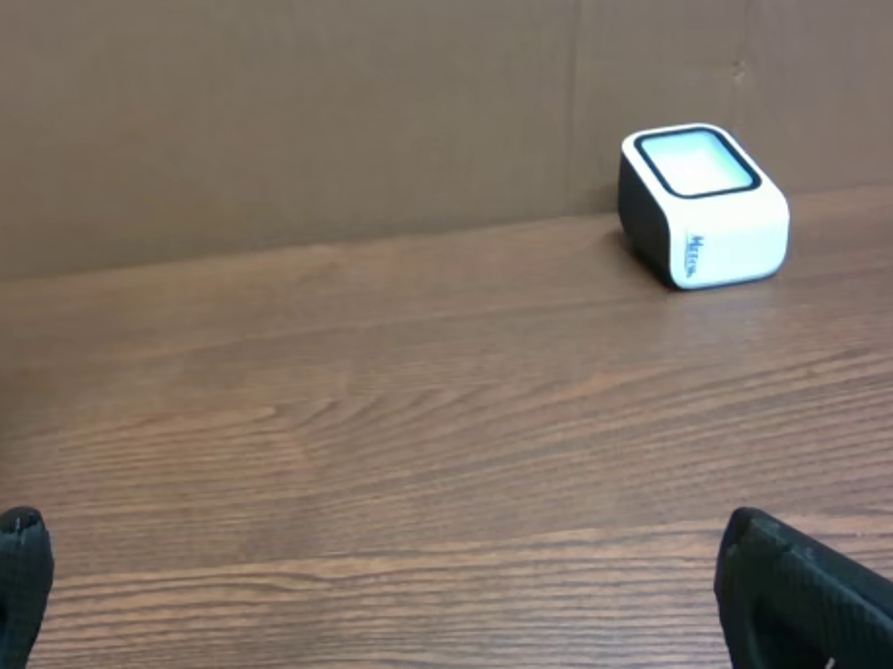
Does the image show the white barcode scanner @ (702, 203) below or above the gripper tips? above
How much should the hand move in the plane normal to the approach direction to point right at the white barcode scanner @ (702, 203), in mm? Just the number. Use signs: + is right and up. 235, -52
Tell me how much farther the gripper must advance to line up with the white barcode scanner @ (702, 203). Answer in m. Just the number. 0.374
